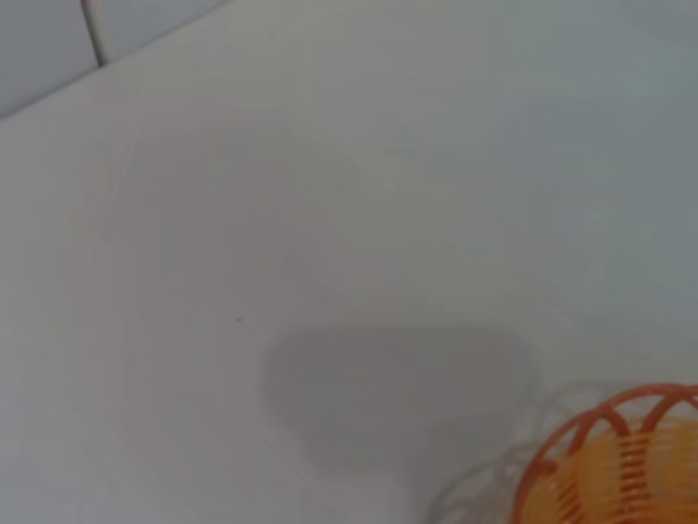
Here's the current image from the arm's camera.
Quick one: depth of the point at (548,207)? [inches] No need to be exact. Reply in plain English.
In camera coordinates, the point at (548,207) has a depth of 12 in.
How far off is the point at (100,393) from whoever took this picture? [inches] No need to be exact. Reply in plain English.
The point at (100,393) appears at a camera distance of 10 in.
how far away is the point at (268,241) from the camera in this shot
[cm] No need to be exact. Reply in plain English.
The camera sees the point at (268,241) at a depth of 30 cm.
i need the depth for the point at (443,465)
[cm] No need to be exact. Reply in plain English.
In this image, the depth of the point at (443,465) is roughly 24 cm.
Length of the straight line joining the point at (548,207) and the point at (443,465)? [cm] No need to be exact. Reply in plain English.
The vector from the point at (548,207) to the point at (443,465) has a length of 14 cm.
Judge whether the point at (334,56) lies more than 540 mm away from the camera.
Nope.
